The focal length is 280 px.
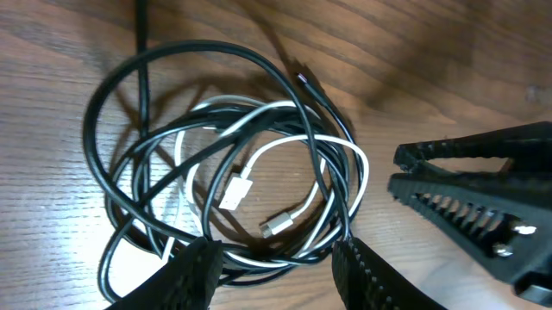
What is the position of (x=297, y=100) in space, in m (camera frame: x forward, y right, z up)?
(0.159, 0.011, 0.031)

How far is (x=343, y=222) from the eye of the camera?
219 millimetres

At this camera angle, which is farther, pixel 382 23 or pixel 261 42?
pixel 382 23

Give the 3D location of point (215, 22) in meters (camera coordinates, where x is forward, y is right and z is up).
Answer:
(0.144, -0.033, 0.069)

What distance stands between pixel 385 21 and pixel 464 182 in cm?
11.8

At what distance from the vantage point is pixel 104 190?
0.138m

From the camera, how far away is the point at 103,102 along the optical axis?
135 mm

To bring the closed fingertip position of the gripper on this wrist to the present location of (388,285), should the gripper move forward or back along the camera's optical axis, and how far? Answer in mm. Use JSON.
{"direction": "back", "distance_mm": 34}

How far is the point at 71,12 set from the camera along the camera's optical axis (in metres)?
0.119

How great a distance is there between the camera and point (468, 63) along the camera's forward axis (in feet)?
0.784

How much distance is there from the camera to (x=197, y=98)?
15.5 cm

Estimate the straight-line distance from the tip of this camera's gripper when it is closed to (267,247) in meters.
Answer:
0.132

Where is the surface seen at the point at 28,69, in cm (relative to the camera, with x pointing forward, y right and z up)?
(12.0, -10.8, 3.7)

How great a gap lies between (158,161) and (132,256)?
6.6cm

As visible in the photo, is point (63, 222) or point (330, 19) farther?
point (330, 19)

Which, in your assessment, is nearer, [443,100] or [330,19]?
[330,19]

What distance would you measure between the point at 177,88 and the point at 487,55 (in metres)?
0.264

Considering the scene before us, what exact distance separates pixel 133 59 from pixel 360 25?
0.137 metres

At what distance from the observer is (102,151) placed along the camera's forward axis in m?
0.145

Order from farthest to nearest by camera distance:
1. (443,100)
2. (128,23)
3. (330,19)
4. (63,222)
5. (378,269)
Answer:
(443,100) → (330,19) → (63,222) → (128,23) → (378,269)

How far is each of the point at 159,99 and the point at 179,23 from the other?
0.129 ft

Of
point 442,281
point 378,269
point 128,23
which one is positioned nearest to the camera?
point 378,269

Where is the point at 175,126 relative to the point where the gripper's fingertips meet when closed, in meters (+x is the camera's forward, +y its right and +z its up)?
(0.050, -0.052, 0.049)

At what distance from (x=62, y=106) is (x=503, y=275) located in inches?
9.14

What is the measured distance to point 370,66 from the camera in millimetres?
196

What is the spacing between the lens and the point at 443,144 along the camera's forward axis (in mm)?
166

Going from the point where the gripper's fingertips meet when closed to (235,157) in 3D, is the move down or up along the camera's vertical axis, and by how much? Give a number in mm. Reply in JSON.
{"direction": "up", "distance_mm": 33}
